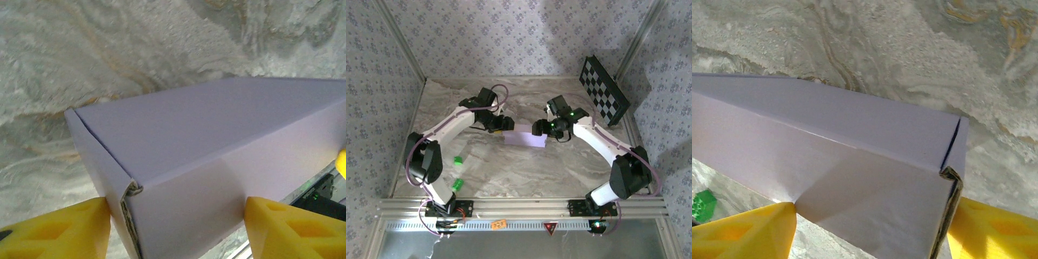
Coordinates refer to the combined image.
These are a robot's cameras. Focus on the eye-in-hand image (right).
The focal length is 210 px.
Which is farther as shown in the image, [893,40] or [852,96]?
[893,40]

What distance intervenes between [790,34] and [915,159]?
253 mm

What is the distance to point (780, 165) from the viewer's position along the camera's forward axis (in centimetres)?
9.1

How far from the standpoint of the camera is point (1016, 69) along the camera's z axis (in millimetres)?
167

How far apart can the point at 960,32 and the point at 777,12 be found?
219mm

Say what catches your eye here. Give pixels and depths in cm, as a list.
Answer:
- box [843,156]: 7.5 cm

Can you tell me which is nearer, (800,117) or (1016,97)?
(800,117)

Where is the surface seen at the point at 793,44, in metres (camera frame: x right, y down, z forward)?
(-0.088, -0.105, 0.257)

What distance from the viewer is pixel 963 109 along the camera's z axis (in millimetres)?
187

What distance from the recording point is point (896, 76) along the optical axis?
0.209 meters

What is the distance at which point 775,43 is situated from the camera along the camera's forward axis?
270 millimetres

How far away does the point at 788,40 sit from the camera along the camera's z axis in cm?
26.0

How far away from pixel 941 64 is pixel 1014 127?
81 millimetres

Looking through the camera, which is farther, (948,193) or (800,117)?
(800,117)

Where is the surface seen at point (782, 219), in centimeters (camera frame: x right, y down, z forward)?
(-3.3, 3.6, 8.4)

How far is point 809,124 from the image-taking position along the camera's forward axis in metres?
0.083

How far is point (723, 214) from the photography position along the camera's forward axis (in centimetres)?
37.9

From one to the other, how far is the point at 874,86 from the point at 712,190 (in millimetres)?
368
